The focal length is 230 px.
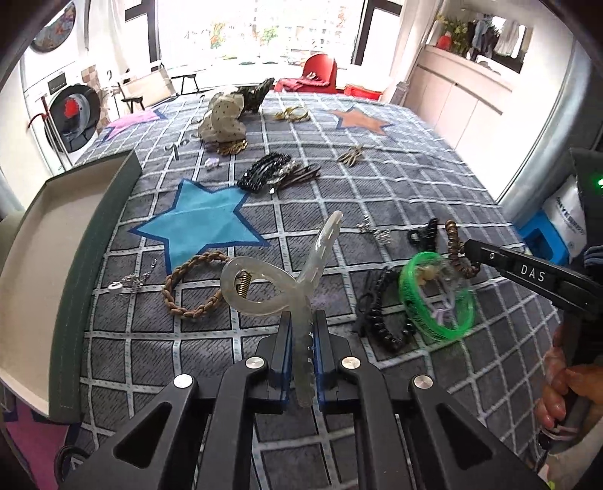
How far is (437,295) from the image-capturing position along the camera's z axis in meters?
0.178

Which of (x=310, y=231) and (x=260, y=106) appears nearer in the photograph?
(x=310, y=231)

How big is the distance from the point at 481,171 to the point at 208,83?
7.131ft

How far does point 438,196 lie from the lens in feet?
0.857

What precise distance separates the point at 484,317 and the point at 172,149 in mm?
427

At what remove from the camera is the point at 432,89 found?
1.277 metres

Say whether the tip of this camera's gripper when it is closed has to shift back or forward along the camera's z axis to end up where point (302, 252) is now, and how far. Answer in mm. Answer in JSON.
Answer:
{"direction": "forward", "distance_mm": 57}

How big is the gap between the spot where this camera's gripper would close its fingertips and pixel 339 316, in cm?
4.0

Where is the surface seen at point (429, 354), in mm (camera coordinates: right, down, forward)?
(95, 73, 148)

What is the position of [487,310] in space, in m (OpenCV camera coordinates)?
(0.182, 0.052, 0.174)

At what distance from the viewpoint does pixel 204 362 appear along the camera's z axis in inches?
5.14

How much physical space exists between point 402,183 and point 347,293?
0.176m

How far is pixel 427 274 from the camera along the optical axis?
18.0 centimetres

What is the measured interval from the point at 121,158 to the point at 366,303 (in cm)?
31.6

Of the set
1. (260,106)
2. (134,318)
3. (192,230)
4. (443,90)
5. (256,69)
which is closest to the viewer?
(134,318)

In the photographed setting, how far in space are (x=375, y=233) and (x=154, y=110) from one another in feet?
1.771

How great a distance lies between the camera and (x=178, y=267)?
0.536 feet

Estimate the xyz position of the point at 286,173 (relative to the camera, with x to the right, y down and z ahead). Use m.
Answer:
(-0.019, -0.088, 0.233)

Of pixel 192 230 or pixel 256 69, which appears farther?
pixel 256 69

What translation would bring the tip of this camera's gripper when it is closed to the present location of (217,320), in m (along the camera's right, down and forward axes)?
(-0.059, 0.009, 0.018)

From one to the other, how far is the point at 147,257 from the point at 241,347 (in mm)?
114

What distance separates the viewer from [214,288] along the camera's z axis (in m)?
0.162

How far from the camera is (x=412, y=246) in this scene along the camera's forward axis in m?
0.206

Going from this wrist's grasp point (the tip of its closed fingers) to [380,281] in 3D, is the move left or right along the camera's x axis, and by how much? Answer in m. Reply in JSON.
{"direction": "right", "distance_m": 0.057}

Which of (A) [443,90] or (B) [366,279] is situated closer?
(B) [366,279]

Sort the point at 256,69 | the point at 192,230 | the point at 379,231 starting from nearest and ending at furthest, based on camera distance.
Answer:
1. the point at 192,230
2. the point at 379,231
3. the point at 256,69

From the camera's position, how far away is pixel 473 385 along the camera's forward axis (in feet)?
0.435
